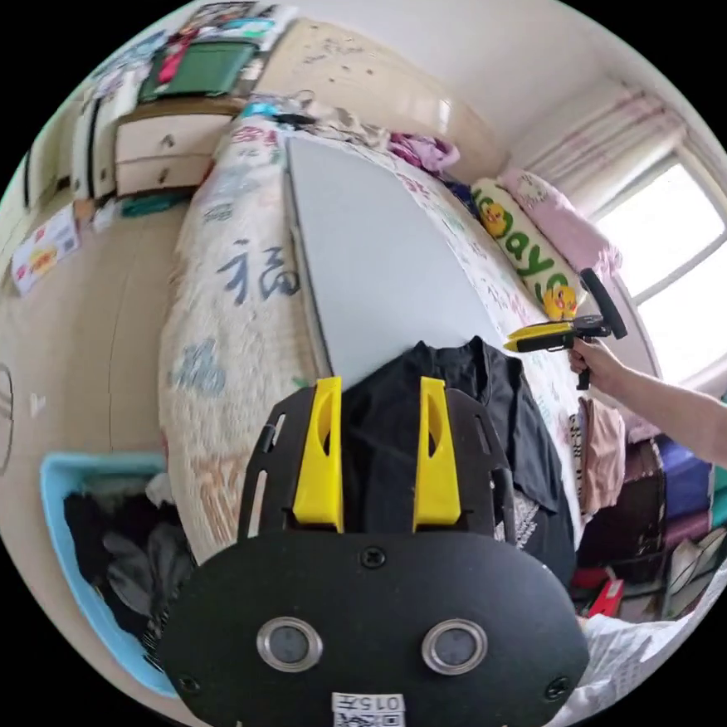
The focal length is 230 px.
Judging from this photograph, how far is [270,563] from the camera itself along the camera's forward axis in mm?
41

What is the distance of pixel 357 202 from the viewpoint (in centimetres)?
46.4

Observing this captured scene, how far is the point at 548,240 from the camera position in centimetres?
90.2

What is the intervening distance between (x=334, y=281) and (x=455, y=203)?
48.38 inches

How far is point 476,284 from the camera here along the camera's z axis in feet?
1.984

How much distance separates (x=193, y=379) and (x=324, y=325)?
0.510ft

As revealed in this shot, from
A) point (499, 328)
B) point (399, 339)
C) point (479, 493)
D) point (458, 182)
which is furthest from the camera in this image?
point (458, 182)

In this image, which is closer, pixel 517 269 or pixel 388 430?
pixel 388 430

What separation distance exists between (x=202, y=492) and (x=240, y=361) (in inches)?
5.34

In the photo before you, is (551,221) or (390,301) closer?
(390,301)

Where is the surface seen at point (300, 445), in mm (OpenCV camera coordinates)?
(-24, 30, 81)

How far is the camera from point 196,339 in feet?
0.711

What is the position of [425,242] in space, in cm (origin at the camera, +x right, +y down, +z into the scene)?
(14.8, -30.0, 52.0)

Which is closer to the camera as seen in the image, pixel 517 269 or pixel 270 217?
pixel 270 217

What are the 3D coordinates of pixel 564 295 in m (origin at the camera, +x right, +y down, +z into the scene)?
(1.044, -0.374, 0.907)

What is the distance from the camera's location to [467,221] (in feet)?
3.256

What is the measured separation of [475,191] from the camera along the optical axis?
3.791ft

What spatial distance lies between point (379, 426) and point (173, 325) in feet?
0.847

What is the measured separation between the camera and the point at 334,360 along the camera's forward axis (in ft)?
0.839

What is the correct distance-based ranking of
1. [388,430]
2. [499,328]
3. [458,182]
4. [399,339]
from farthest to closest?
[458,182] → [499,328] → [399,339] → [388,430]

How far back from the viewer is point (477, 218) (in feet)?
3.915

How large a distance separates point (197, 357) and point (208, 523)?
16.3 centimetres

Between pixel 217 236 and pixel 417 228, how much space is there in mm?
468
